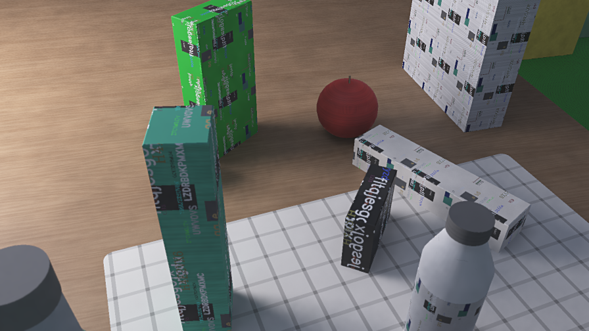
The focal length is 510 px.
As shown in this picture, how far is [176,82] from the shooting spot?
0.782m

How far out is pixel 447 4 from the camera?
66.7 centimetres

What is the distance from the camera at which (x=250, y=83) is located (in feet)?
2.040

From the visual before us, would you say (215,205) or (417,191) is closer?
(215,205)

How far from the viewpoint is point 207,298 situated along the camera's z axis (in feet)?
1.329

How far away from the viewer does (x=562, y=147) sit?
654 millimetres

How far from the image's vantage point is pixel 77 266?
492 mm

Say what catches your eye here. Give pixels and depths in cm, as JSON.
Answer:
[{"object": "box", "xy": [191, 213], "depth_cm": 34.7}]

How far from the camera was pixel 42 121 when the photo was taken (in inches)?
27.26

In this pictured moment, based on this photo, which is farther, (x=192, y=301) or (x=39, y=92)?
(x=39, y=92)

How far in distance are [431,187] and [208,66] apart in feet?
0.897

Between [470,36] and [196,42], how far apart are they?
0.339 metres

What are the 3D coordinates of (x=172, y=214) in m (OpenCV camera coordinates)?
(-0.084, 0.034, 0.346)

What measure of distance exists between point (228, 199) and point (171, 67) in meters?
0.341

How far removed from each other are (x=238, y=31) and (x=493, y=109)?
34.8cm

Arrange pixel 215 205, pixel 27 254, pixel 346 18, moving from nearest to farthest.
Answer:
pixel 27 254 < pixel 215 205 < pixel 346 18

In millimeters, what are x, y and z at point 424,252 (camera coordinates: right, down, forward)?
(95, 63, 366)

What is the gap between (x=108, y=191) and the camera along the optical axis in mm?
580
